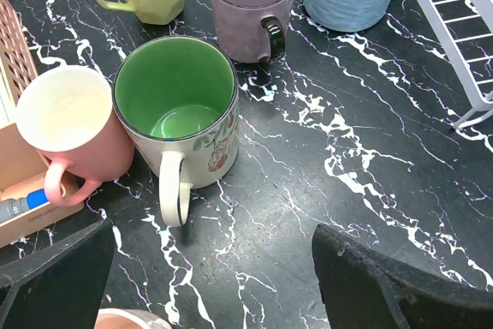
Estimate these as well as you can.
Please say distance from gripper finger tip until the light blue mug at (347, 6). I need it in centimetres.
34.9 centimeters
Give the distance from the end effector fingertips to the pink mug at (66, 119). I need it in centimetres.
20.2 centimeters
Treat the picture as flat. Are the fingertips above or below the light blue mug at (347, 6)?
below
